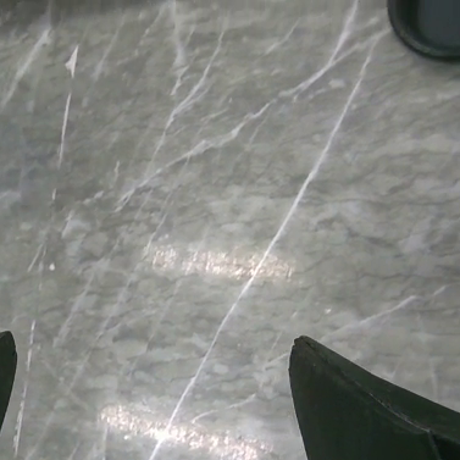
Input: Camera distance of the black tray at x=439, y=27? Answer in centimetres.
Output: 25.9
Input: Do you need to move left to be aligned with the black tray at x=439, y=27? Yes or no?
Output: no
